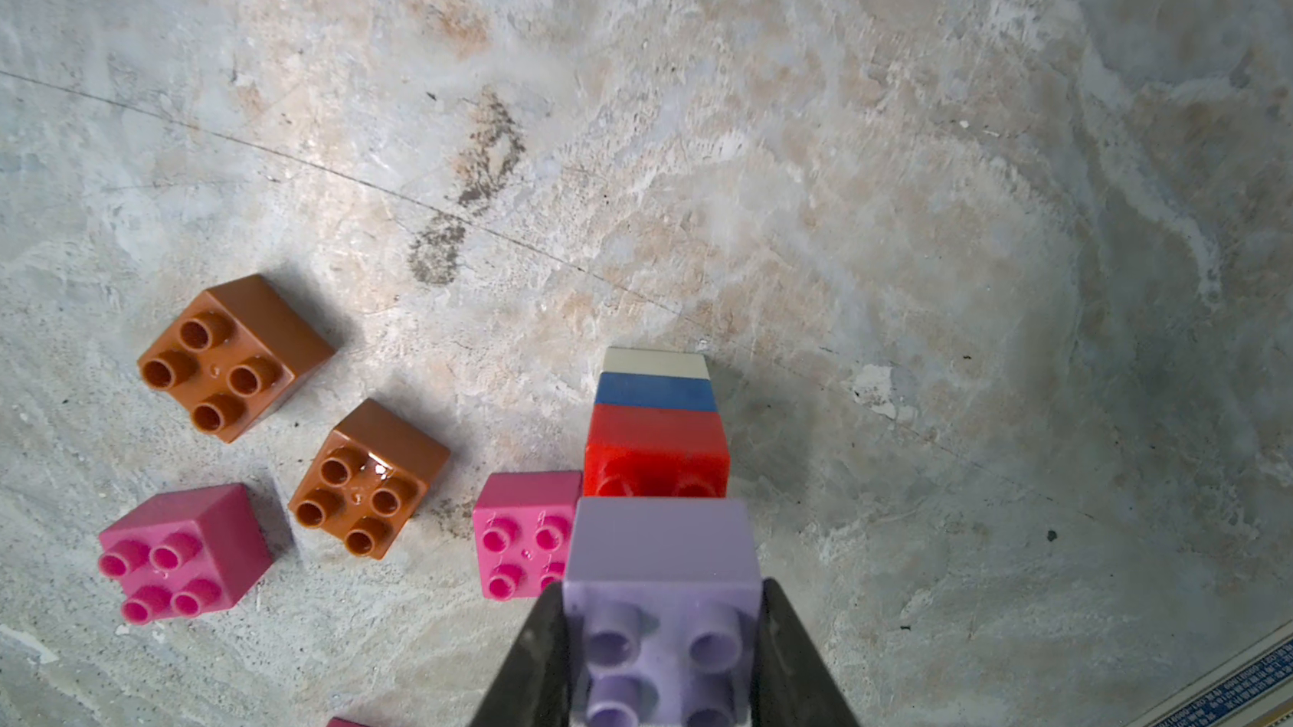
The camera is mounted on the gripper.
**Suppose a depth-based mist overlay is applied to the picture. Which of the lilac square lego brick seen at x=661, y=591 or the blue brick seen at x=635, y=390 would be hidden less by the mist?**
the lilac square lego brick

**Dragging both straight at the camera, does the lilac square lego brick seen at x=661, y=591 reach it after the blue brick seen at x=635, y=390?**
no

